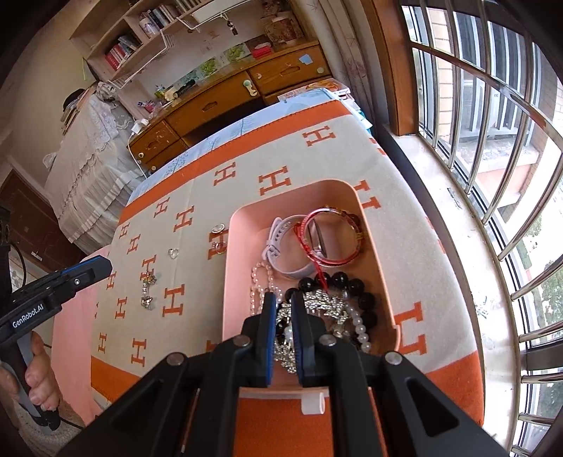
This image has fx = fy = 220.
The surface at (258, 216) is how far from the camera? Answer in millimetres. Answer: 236 mm
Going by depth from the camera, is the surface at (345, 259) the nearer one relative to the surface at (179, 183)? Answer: yes
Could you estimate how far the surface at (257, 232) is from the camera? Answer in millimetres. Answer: 253 mm
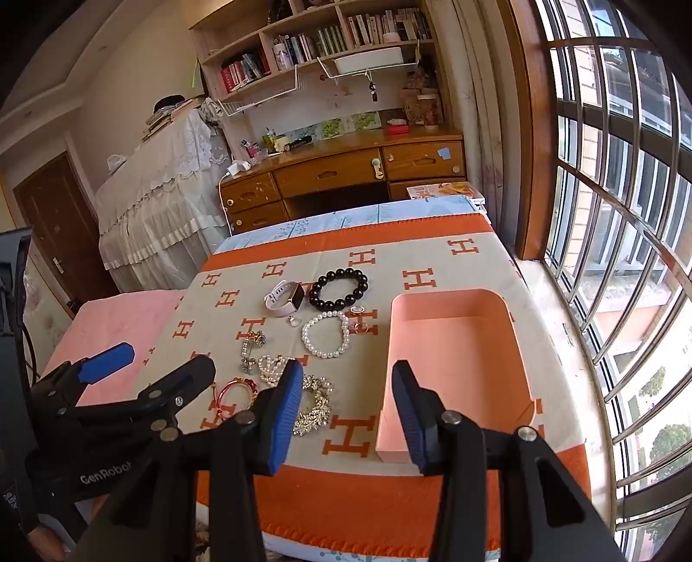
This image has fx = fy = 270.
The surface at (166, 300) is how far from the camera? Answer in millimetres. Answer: 823 mm
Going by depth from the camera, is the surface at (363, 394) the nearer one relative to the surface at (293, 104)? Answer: yes
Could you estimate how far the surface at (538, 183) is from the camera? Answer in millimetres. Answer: 632 mm
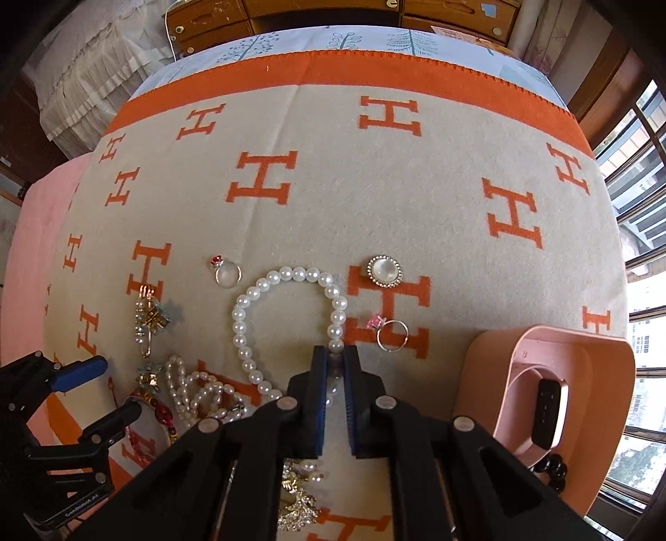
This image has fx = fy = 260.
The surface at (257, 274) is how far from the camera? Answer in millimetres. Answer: 144 mm
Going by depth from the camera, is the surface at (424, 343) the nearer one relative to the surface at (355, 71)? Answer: yes
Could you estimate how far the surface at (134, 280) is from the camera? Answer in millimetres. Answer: 155 mm
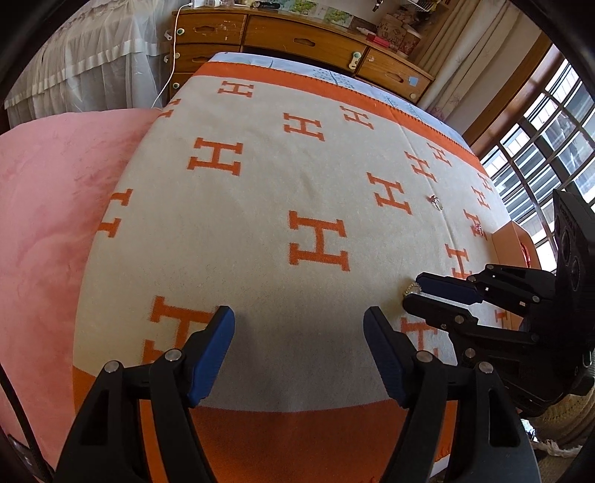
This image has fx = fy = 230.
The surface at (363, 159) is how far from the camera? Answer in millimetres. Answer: 235 mm
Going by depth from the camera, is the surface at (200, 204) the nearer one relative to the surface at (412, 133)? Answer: yes
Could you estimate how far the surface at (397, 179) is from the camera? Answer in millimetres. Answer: 237 mm
